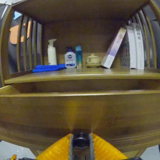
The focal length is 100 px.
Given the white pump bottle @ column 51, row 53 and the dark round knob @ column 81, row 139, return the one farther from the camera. The white pump bottle
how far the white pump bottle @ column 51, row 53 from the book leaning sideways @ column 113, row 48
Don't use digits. Thirty centimetres
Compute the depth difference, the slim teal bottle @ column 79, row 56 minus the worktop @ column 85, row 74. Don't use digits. Twenty-eight centimetres
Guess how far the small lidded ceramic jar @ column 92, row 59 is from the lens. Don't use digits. Forty-nine centimetres
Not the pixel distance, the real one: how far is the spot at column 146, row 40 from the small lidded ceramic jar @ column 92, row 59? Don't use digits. Twenty-eight centimetres
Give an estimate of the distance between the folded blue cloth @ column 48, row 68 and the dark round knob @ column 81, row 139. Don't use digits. Forty centimetres
